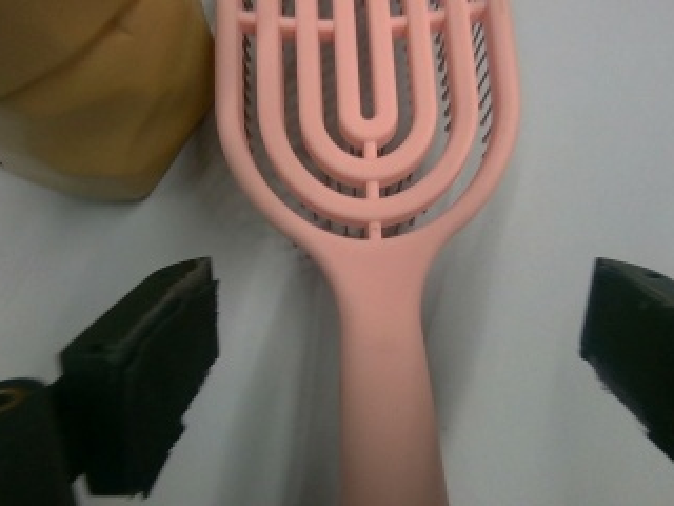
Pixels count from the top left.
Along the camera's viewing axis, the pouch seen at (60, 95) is 88 mm out.
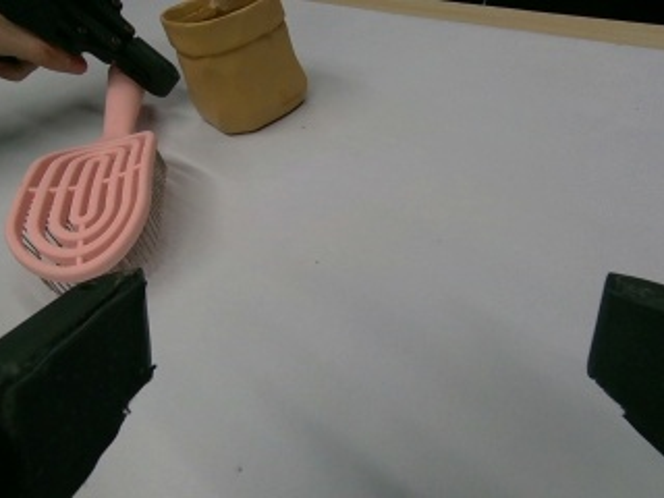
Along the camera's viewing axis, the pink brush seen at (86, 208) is 227 mm out.
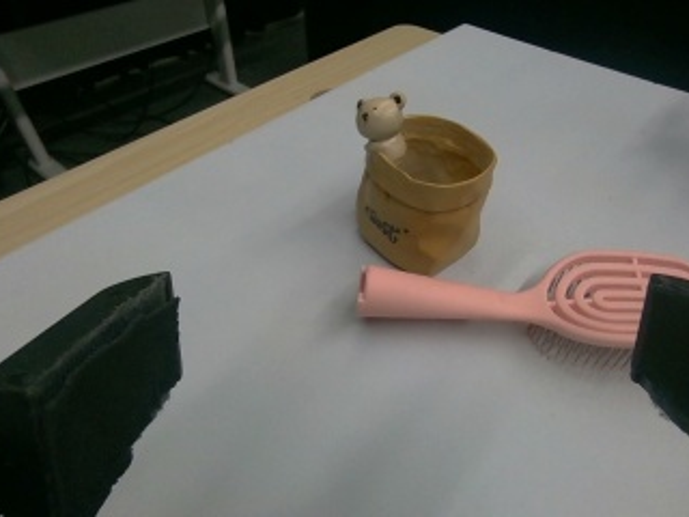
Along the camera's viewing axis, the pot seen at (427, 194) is 257 mm out.
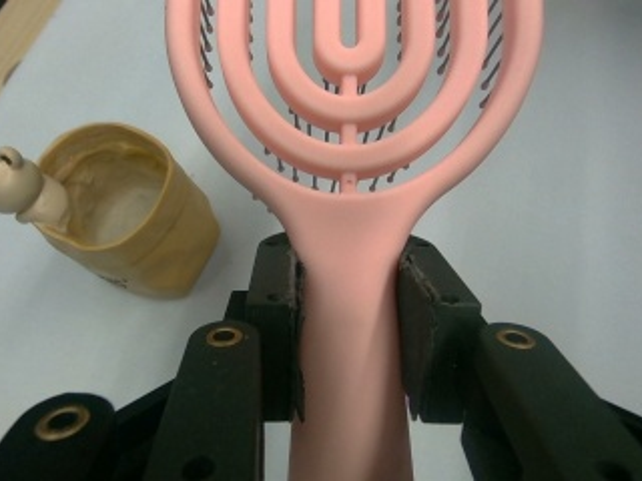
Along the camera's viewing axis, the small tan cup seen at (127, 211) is 256 mm out.
